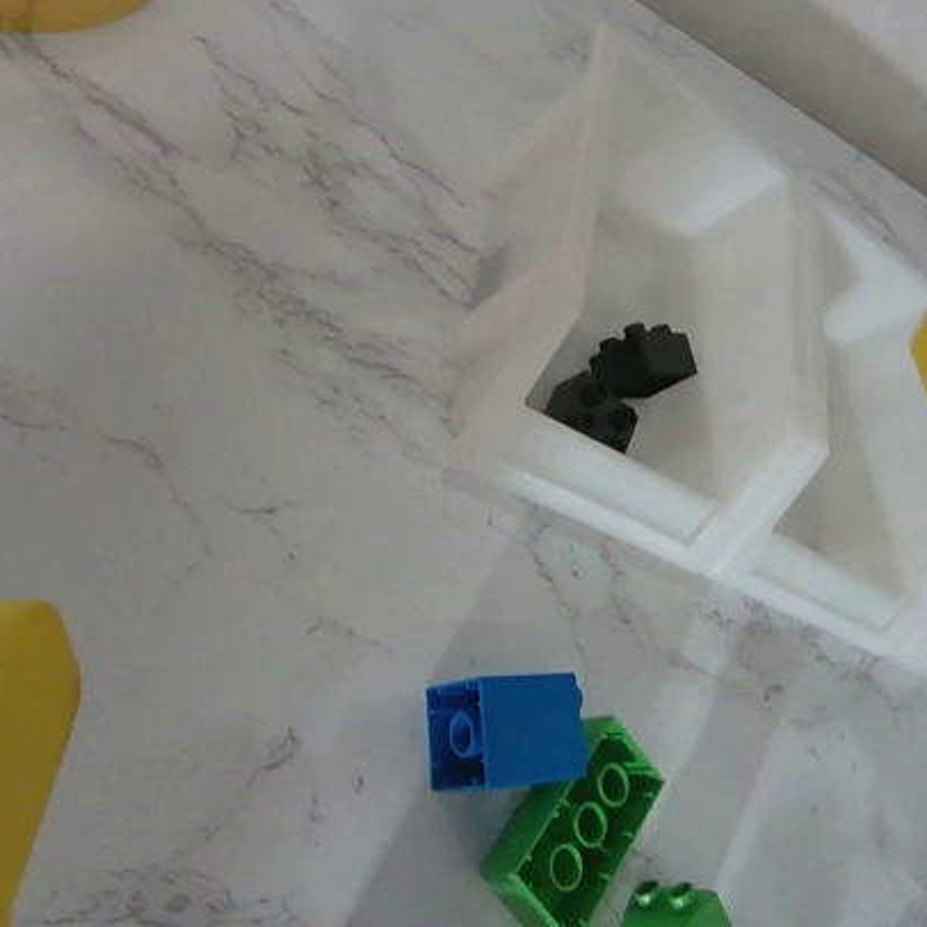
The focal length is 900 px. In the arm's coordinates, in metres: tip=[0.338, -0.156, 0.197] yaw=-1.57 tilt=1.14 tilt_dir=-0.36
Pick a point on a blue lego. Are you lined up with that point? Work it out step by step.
Blue lego: at (503, 731)
Going straight down, the gripper lands at: (79, 760)
Gap right in the picture ≈ 0.109 m
Gap up in the picture ≈ 0.014 m
Picture right, in the arm's axes = (cos(yaw), sin(yaw)) = (cos(-1.57), sin(-1.57)) = (0.001, -1.000)
Picture up, in the arm's axes = (-sin(yaw), cos(yaw)) = (1.000, 0.001)
Move = gap right * picture right + gap up * picture up = 0.109 * (0.001, -1.000) + 0.014 * (1.000, 0.001) = (0.014, -0.109) m
Target = tip + move = (0.338, -0.156) + (0.014, -0.109) = (0.352, -0.265) m
Distance to move = sqrt(0.014^2 + (-0.109)^2) = 0.110 m
Lined up (within 0.02 m)? 0.110 >= 0.02, so no
